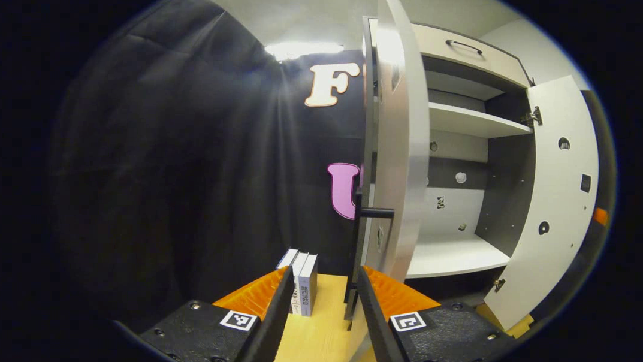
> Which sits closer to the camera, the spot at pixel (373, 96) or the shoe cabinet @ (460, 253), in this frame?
The spot at pixel (373, 96) is closer to the camera.
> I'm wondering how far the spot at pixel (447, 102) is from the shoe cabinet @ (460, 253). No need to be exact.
Roughly 57 cm in a straight line.
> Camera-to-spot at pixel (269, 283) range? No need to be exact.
About 11 cm.
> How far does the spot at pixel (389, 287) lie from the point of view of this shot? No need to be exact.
Depth: 10 cm.
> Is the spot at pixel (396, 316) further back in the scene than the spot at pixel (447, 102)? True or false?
false
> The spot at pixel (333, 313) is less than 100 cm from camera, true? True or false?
true
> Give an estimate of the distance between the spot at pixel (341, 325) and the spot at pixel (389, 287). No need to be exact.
Just about 64 cm.
